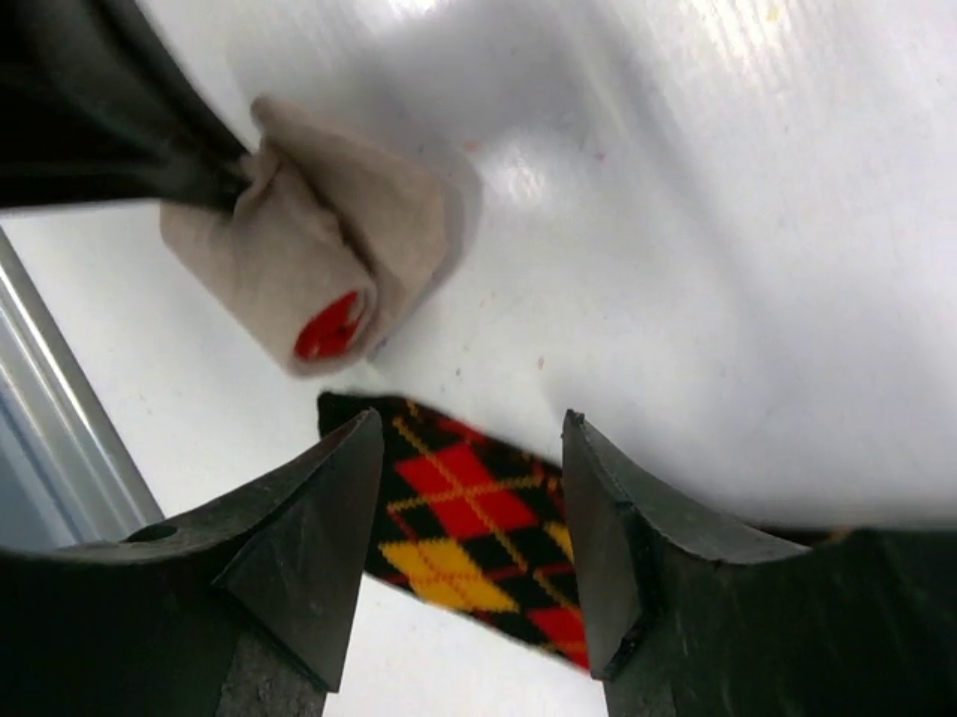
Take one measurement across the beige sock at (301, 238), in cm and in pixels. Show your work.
Actual size ≈ 7.3 cm
Opposite edges: (234, 315), (380, 151)
Apparent size = √((380 - 234)² + (315 - 151)²) = 220 px
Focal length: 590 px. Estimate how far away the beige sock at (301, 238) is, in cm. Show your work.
Distance from the camera = focal length · actual size / apparent size = 590 · 7.3 / 220 = 19.6 cm
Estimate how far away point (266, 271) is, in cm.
18.7
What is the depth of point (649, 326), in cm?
17.8
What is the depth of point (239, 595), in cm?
6.8
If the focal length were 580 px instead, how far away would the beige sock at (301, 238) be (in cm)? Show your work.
Distance from the camera = focal length · actual size / apparent size = 580 · 7.3 / 220 = 19.2 cm
